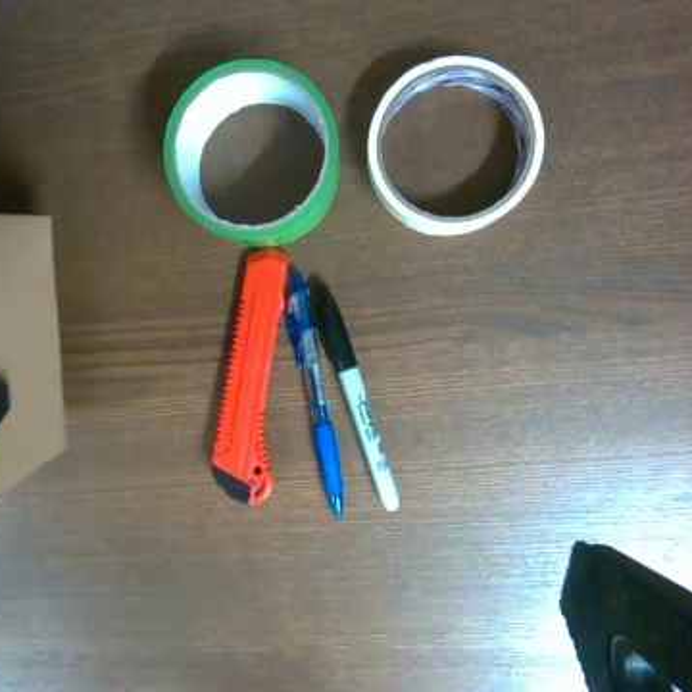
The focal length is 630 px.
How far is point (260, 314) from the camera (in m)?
0.36
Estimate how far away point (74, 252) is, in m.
0.38
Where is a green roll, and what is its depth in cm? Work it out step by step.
Pixel: (247, 83)
Endpoints: (251, 60), (251, 245)
Size in the image = 245 − 60 = 185 px
Real size ≈ 9.3 cm
Distance from the camera = focal length × real size / size in the image = 630 × 9.3 / 185 = 31.7 cm
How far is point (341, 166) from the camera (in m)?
0.36
